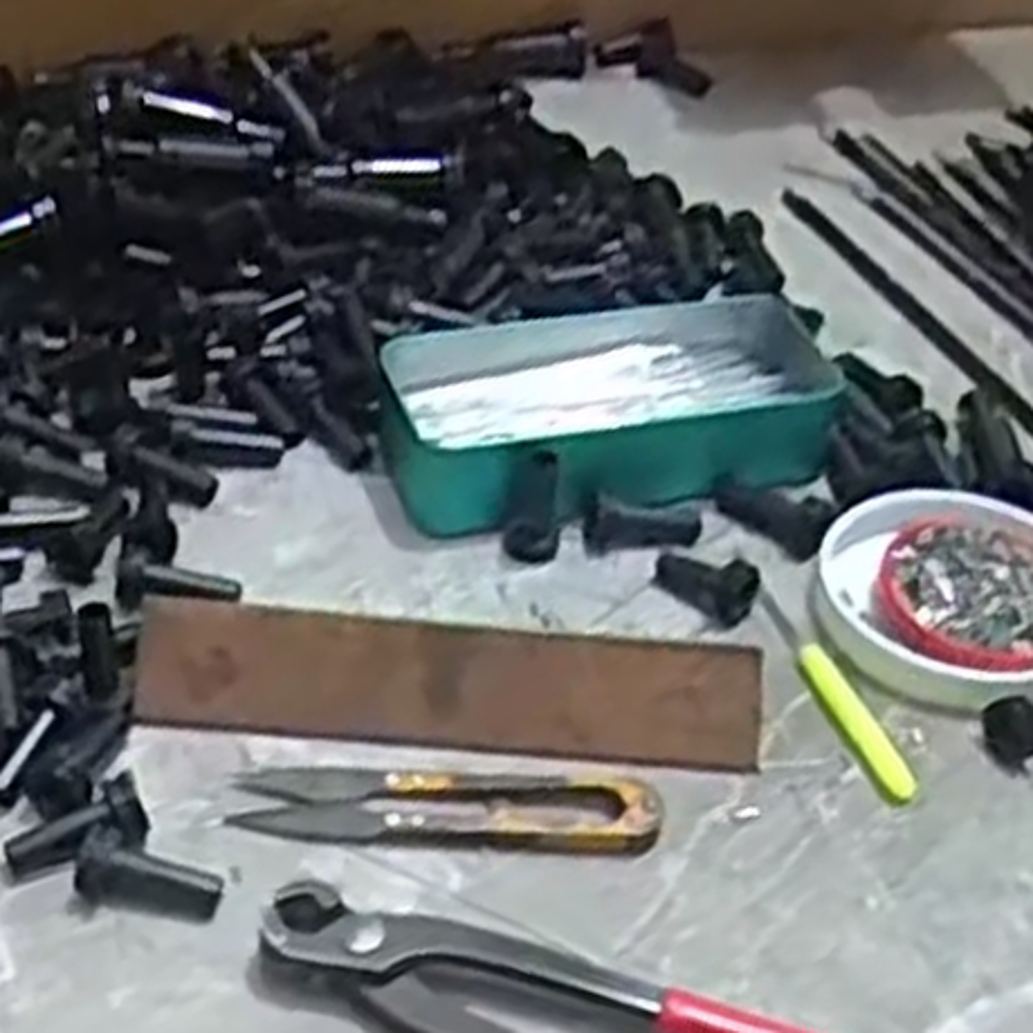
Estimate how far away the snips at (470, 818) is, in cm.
47.9
